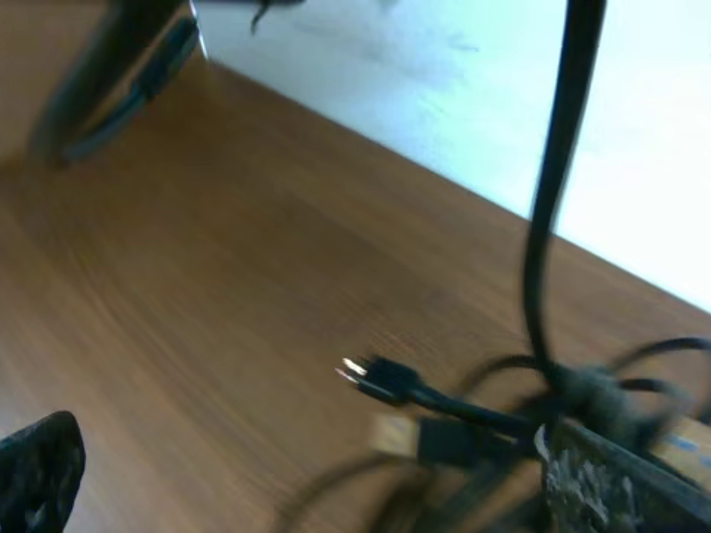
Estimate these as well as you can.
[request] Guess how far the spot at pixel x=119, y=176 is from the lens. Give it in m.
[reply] 0.658 m
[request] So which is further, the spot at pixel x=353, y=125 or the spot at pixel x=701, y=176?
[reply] the spot at pixel x=353, y=125
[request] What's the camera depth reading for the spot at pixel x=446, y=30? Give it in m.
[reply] 0.516 m
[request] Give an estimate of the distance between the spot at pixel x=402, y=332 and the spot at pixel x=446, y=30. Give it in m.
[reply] 0.322 m
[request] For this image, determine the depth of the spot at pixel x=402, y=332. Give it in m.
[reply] 0.496 m
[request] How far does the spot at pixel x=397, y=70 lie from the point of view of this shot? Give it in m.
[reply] 0.594 m
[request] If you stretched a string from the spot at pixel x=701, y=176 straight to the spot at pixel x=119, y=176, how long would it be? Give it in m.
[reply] 0.674 m
